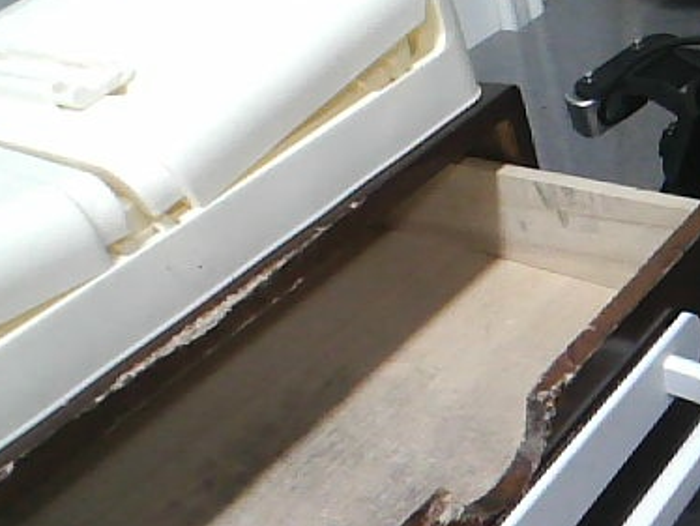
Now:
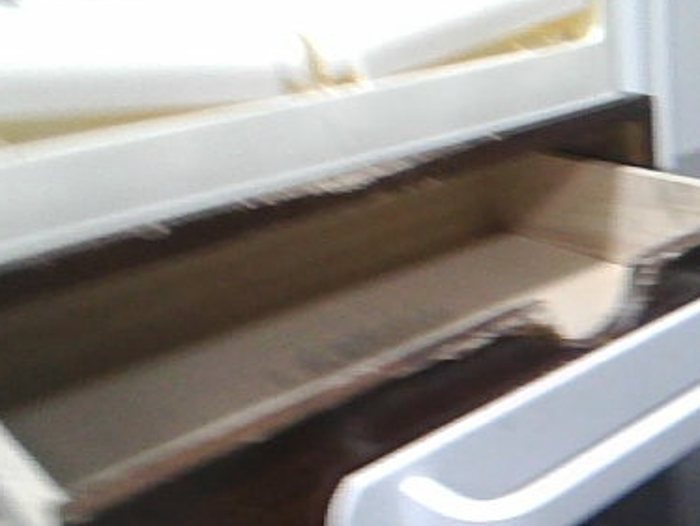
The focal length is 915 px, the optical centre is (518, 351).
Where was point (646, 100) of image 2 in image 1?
[514, 86]
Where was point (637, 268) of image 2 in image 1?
[540, 403]
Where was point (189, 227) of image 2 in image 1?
[46, 449]
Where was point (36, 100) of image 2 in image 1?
out of view
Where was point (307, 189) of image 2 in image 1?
[158, 352]
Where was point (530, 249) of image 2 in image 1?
[418, 253]
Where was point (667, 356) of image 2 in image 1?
[585, 475]
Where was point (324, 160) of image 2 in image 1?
[174, 305]
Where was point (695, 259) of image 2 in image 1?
[595, 366]
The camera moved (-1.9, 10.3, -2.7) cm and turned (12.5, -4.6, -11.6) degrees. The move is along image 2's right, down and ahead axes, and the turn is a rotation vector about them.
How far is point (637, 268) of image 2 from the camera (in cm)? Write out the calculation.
Match in image 1: (540, 403)
Lens distortion: small
Corrected for the turn = (540, 403) rotated by (-12.5, 4.6, 11.6) degrees = (584, 620)
Disparity in y = 620 - 268 = 352 px
Pixels from centre = 620 - 351 = 269 px
Depth = (focal length * move down - pixels from centre * move ahead) / disparity = (915 * 10.3 - 269 * (-2.7)) / 352 = (9424.5 - (-726.3)) / 352 = 10150.8 / 352 = 28.8 cm
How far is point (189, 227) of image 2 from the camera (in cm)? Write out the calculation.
Match in image 1: (46, 449)
Lens distortion: small
Corrected for the turn = (46, 449) rotated by (-12.5, 4.6, 11.6) degrees = (90, 558)
Disparity in y = 558 - 227 = 331 px
Pixels from centre = 558 - 351 = 207 px
Depth = (focal length * move down - pixels from centre * move ahead) / disparity = (915 * 10.3 - 207 * (-2.7)) / 331 = (9424.5 - (-558.9)) / 331 = 9983.4 / 331 = 30.2 cm
